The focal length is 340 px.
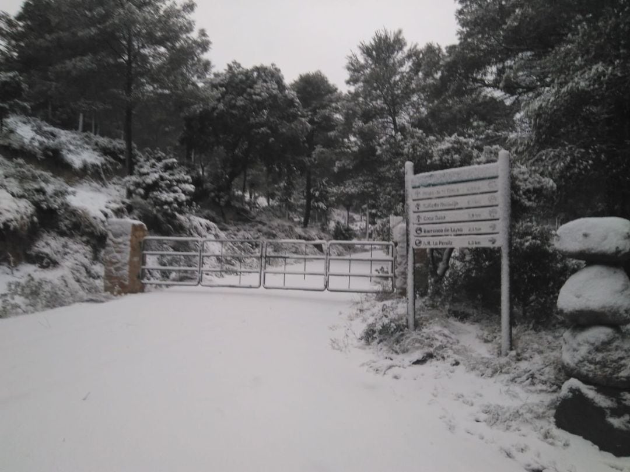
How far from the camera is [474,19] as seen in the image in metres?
9.45

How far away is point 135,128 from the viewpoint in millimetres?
23094

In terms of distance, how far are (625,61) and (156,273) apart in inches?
400

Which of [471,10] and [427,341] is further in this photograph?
[471,10]

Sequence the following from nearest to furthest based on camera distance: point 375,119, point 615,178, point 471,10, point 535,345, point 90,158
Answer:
point 535,345 < point 615,178 < point 471,10 < point 90,158 < point 375,119

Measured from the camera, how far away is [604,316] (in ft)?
9.21

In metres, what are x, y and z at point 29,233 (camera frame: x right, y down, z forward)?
(-5.88, -0.04, 7.04)

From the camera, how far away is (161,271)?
31.1 ft

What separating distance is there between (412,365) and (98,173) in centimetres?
1275

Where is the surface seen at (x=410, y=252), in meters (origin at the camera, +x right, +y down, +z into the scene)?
(1.31, 0.22, 4.70)

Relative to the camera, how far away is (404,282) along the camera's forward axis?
6469 mm

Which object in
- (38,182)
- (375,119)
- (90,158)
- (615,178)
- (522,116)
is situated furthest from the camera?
(375,119)

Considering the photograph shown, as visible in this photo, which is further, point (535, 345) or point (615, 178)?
point (615, 178)

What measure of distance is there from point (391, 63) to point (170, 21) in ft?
34.9

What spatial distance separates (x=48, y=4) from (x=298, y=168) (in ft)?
46.0

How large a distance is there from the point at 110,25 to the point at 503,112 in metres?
13.2

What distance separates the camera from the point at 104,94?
13281 mm

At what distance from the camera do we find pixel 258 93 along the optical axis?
726 inches

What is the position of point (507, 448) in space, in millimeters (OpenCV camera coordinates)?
(1392, 1535, 2467)

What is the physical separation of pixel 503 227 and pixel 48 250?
837 cm

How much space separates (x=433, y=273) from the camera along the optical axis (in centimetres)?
696

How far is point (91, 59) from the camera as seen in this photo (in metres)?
12.1

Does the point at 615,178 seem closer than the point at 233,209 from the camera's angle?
Yes
